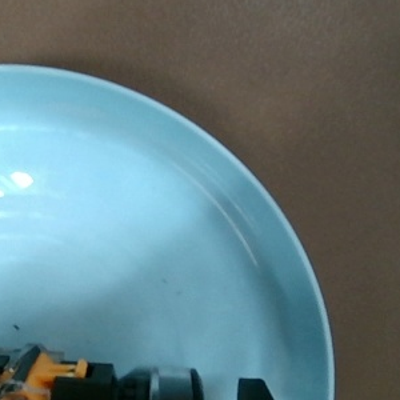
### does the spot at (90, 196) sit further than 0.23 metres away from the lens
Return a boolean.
false

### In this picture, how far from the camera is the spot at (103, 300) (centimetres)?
approximately 15.5 centimetres

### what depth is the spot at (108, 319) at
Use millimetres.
approximately 156 millimetres

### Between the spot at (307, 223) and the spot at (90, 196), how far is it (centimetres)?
approximately 6.9 centimetres

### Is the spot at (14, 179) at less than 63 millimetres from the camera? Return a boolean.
false

